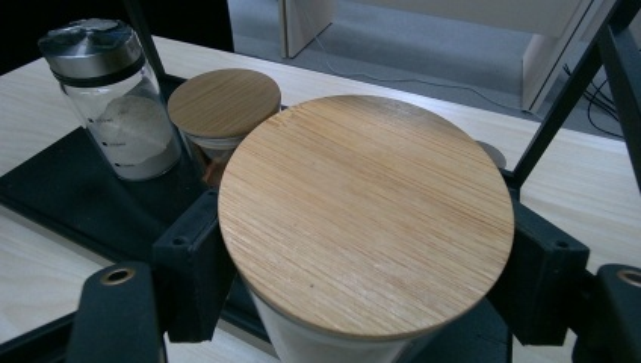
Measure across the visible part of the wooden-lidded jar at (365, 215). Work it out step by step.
Actual size ≈ 5.7 cm
Edges: (310, 100), (426, 340)
Size in the image = √((426 − 310)² + (340 − 100)²) = 267 px
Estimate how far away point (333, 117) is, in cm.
7.9
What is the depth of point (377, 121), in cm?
7.8
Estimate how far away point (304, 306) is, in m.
0.053
